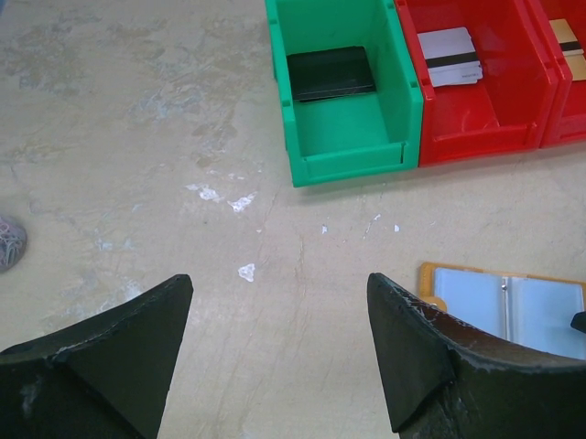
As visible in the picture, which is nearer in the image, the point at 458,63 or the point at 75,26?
the point at 458,63

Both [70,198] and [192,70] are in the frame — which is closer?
[70,198]

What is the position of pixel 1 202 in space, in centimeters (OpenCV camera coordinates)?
(-30.7, -2.1, 36.5)

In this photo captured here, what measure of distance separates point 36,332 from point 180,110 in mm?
262

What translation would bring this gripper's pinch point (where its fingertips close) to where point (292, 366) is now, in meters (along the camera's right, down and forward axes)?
(0.004, 0.103, 0.169)

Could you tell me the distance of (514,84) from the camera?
0.347 m

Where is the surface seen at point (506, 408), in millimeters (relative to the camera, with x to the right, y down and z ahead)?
(32, 29, 54)

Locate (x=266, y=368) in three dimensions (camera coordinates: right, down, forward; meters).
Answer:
(-0.027, 0.130, 0.317)

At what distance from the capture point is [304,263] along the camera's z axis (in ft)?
1.123

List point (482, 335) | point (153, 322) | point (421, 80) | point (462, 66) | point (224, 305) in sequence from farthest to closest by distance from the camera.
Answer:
1. point (462, 66)
2. point (224, 305)
3. point (421, 80)
4. point (153, 322)
5. point (482, 335)

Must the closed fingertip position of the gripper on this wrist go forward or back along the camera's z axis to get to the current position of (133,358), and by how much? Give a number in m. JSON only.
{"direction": "back", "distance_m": 0.055}

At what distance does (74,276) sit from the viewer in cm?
34.2

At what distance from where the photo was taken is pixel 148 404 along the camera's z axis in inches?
4.09

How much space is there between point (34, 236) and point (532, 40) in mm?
509

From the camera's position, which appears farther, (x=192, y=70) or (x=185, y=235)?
(x=192, y=70)

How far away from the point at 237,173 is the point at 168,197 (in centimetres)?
7.4

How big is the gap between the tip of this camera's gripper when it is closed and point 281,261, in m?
0.196

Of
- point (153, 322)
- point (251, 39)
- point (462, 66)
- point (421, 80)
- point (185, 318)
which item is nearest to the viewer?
point (153, 322)

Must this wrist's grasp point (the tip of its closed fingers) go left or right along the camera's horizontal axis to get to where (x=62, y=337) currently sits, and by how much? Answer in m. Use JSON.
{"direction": "left", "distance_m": 0.045}

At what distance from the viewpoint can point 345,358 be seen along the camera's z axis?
0.318 metres

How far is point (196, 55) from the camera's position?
414mm

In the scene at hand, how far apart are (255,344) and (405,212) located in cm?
19.1

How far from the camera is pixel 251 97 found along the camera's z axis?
396 millimetres

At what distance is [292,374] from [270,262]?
0.339 ft

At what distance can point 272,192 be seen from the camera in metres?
0.363

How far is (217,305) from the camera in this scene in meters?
0.332

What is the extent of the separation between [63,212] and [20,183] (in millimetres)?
62
